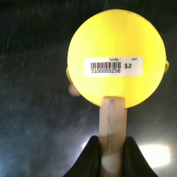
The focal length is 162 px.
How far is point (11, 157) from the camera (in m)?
0.224
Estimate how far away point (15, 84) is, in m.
0.226
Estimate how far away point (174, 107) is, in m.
0.216
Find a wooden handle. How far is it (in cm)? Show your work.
Position in the image: (113, 118)
Endpoints: (99, 136), (125, 137)
Size in the image = √((125 − 99)² + (137 − 136)²) = 26 px
Physical size ≈ 1.4 cm
Distance = focal length × physical size / size in the image = 162 × 1.4 / 26 = 8.7 cm
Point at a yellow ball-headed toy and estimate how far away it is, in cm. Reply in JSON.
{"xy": [116, 40], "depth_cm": 8.5}
